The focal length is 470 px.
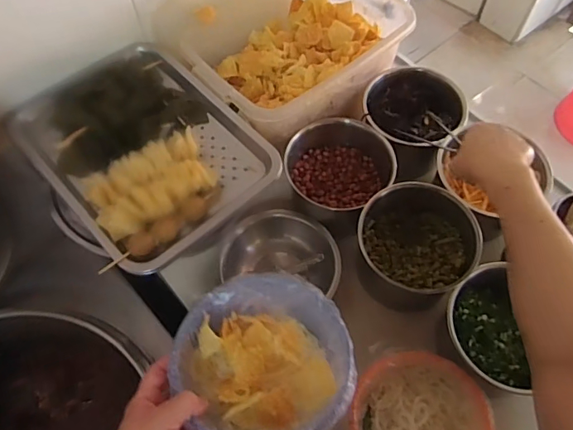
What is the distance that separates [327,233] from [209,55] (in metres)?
0.374

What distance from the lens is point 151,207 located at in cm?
62.1

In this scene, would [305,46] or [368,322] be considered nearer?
[368,322]

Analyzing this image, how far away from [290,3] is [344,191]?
0.374 metres

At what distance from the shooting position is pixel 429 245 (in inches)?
29.05

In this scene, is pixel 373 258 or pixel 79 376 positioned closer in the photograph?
pixel 373 258

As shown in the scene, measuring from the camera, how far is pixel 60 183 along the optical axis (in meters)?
0.649

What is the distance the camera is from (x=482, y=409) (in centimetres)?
62.2

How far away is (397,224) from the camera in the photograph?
2.543 feet

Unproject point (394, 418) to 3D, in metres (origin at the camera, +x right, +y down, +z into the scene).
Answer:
(0.151, 0.283, 0.651)

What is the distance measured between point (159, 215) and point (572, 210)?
55.4 centimetres

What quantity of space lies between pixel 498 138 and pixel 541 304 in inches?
7.98

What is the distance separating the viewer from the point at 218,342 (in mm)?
506

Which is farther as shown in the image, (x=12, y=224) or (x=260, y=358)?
(x=12, y=224)

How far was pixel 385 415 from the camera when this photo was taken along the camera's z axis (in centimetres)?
65.6

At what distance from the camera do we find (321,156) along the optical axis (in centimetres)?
81.8

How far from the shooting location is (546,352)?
43.8 centimetres

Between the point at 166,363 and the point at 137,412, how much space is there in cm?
5.4

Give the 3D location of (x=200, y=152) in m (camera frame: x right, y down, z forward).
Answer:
(-0.122, -0.088, 0.679)

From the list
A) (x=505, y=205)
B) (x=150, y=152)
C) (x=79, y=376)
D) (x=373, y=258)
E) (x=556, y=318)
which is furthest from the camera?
(x=79, y=376)

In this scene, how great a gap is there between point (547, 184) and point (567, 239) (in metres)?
0.331

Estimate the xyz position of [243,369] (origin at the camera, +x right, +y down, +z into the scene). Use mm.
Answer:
(-46, 164, 499)

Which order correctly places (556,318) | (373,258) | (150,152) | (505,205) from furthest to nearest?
(373,258) → (150,152) → (505,205) → (556,318)
